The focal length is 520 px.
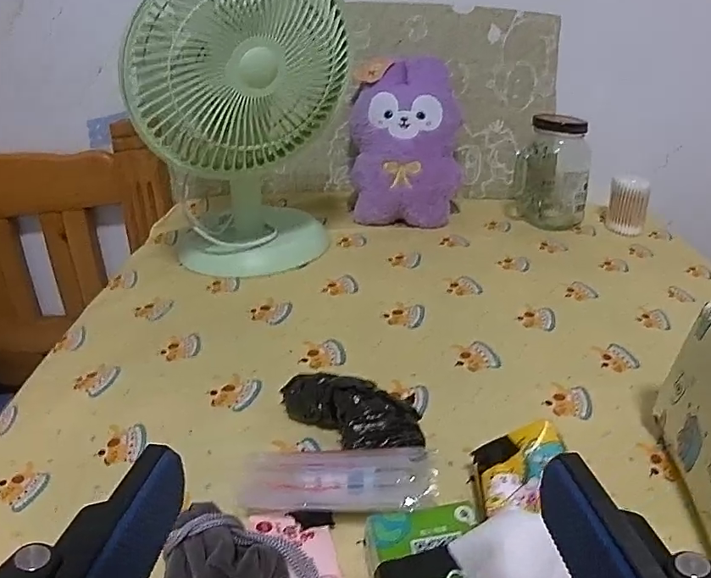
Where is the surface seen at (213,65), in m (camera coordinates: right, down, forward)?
(-0.116, -0.183, 0.389)

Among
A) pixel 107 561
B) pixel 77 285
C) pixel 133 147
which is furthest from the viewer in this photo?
pixel 77 285

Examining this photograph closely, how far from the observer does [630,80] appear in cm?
64.1

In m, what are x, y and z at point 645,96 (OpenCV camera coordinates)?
(0.426, -0.290, 0.650)

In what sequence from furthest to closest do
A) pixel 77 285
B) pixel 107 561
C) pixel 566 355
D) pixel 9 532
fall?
pixel 77 285
pixel 566 355
pixel 9 532
pixel 107 561

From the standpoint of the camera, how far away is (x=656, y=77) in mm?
636

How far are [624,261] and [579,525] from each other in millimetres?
530

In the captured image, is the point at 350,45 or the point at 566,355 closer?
the point at 566,355

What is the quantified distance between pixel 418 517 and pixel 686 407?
173 millimetres

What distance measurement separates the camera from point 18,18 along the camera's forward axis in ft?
1.958

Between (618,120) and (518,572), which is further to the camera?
(618,120)

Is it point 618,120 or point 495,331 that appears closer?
point 495,331

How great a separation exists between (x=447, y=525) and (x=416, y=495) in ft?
0.073

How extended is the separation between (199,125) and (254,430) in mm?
251

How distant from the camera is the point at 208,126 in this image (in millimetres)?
409

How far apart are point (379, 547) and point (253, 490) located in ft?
0.235

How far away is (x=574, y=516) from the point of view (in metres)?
0.089

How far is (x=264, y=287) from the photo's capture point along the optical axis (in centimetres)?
50.0

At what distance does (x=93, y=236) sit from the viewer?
745mm

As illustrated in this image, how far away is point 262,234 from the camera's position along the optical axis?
57.1 cm

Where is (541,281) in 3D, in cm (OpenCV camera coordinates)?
(18.6, -0.8, 49.8)

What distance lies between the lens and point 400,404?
0.973ft

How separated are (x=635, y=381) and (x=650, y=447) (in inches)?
2.83
